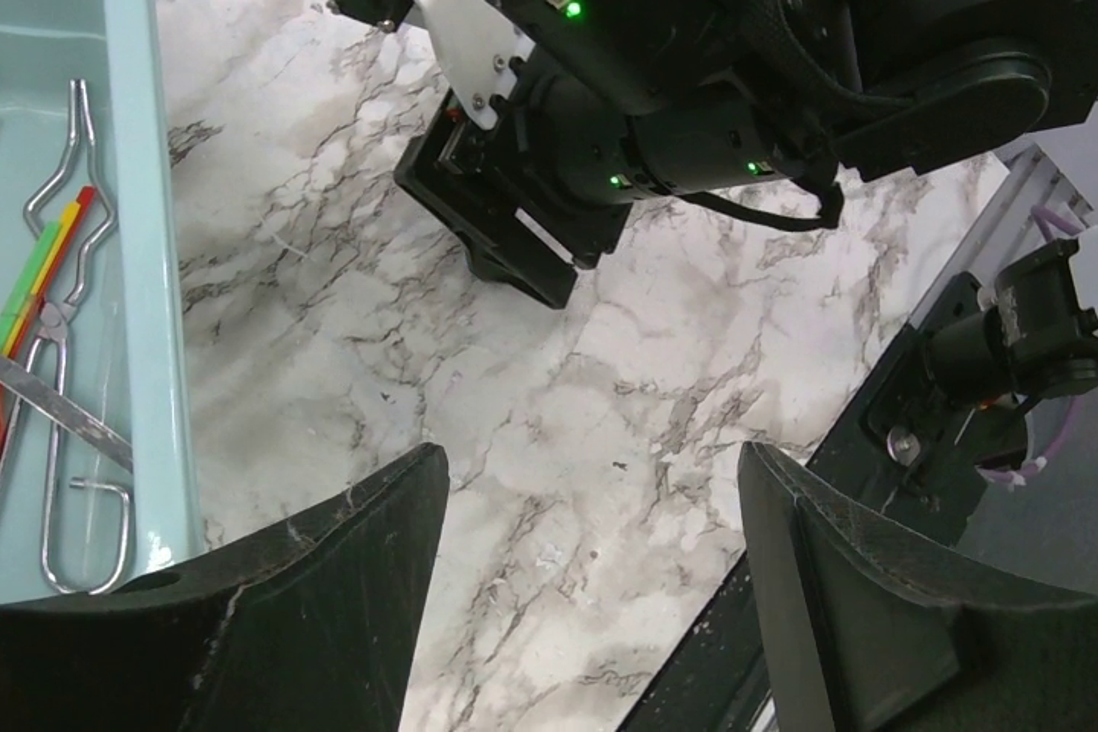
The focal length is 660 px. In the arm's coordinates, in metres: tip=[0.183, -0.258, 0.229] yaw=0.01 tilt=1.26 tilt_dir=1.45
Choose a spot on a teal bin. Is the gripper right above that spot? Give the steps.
Teal bin: pixel (49, 41)
Where the gripper would land: (442, 550)
Gap right in the picture ≈ -0.199 m
Gap up in the picture ≈ 0.206 m
Picture right, in the arm's axes = (cos(yaw), sin(yaw)) = (cos(0.01), sin(0.01)) = (1.000, 0.010)
Picture up, in the arm's axes = (-sin(yaw), cos(yaw)) = (-0.010, 1.000)
Move = gap right · picture right + gap up · picture up = -0.199 · (1.000, 0.010) + 0.206 · (-0.010, 1.000) = (-0.201, 0.204) m
Goal = tip + move = (0.183, -0.258) + (-0.201, 0.204) = (-0.018, -0.054) m
Length of the move = √((-0.201)² + 0.204²) = 0.286 m
Lined up (within 0.02 m)? 0.286 ≥ 0.02, so no
